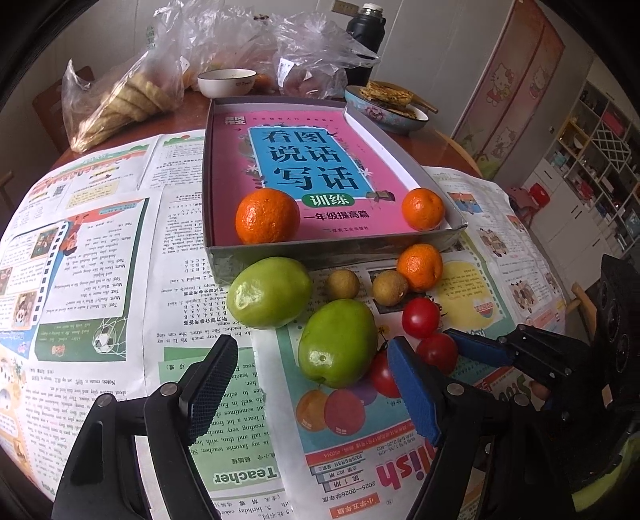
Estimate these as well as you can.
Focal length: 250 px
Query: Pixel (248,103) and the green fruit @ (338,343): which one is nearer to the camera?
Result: The green fruit @ (338,343).
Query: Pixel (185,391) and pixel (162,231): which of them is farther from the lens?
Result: Pixel (162,231).
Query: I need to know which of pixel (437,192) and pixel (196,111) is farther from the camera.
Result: Pixel (196,111).
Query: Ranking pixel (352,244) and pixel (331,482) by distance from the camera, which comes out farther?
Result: Pixel (352,244).
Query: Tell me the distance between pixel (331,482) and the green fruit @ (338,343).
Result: Approx. 3.4 inches.
